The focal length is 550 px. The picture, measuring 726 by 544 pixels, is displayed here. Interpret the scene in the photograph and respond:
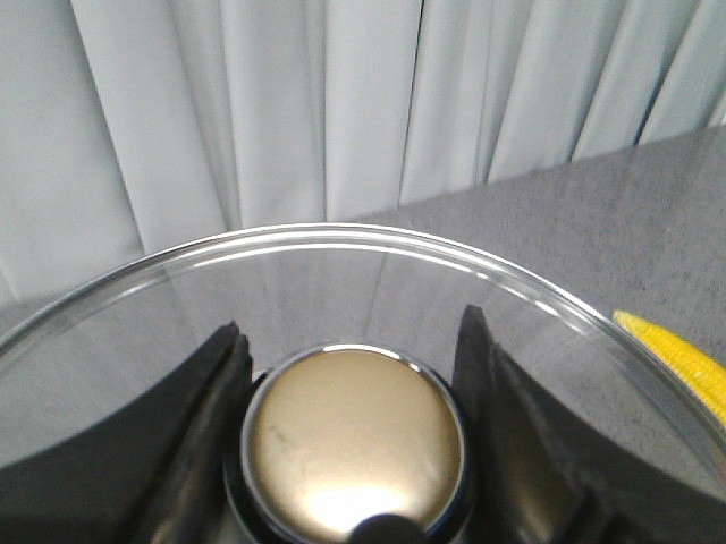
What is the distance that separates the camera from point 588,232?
2.027ft

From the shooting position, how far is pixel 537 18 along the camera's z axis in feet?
1.864

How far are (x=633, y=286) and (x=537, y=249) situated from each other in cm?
9.7

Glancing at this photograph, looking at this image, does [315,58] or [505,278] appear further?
[315,58]

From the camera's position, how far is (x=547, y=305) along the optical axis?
0.199 m

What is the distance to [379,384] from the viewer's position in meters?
0.103

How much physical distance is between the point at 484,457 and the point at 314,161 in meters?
0.490

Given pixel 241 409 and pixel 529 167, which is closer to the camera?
pixel 241 409

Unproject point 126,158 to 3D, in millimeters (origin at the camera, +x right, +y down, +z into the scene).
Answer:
(-195, -73, 459)

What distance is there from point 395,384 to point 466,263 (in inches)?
4.43

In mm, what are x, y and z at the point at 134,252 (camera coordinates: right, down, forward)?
(-216, 5, 526)

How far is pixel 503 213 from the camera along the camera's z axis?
2.098ft

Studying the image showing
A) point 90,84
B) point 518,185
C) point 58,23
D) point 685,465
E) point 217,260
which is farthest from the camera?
point 518,185

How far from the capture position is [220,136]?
19.75 inches

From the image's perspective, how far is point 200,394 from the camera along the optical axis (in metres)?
0.089

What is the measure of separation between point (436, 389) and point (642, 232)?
59.7 cm

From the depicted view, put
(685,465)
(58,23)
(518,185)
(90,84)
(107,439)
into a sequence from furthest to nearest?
(518,185) → (90,84) → (58,23) → (685,465) → (107,439)

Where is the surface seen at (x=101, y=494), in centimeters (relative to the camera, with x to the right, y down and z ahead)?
(-3.0, 2.8, 6.4)

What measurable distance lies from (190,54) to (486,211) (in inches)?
14.18

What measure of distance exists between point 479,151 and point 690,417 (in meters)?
0.527

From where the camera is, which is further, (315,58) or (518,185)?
(518,185)

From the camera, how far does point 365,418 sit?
0.097m

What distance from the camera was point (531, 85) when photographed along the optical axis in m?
0.621
